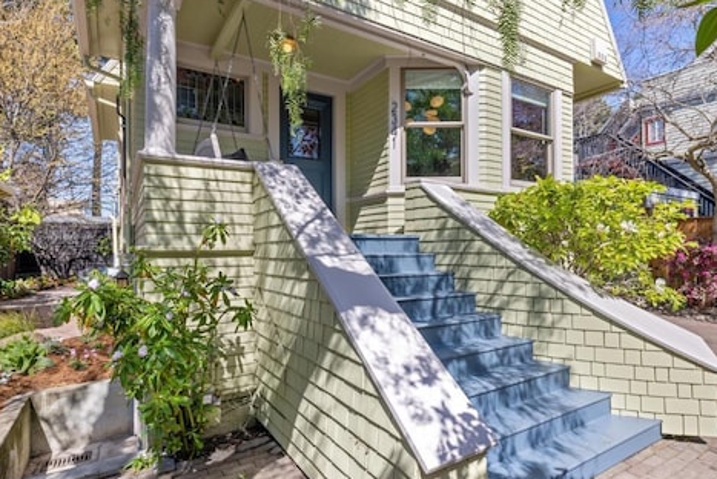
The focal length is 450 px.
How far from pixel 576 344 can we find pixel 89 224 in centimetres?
1758

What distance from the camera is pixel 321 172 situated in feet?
23.8

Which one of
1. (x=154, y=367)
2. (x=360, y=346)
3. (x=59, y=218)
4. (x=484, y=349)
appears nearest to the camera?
(x=360, y=346)

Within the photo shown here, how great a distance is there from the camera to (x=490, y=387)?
3.33 meters

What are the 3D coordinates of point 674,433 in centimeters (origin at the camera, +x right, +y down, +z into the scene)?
(261, 160, 341)

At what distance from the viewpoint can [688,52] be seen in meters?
9.11

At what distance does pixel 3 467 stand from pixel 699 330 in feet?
30.8

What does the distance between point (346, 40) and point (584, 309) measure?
4456 millimetres

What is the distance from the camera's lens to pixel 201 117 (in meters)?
6.33

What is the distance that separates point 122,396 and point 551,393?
15.1ft

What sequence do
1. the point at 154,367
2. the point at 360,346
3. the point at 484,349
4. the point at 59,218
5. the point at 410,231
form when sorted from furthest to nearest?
the point at 59,218, the point at 410,231, the point at 484,349, the point at 154,367, the point at 360,346

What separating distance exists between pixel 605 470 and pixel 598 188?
8.78 ft

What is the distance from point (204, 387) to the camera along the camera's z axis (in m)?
3.83

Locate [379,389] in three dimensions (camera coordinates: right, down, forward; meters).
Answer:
(0.12, 0.79, 2.34)

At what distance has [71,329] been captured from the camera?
845cm

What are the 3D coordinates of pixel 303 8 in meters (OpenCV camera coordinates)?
(-0.60, -2.63, 5.23)

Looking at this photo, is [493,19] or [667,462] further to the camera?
[493,19]

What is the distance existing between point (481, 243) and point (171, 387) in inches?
124

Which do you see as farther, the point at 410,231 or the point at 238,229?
the point at 410,231

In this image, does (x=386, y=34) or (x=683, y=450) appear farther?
(x=386, y=34)

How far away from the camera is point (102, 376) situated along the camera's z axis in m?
5.57

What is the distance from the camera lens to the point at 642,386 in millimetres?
3537

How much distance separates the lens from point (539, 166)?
734 cm
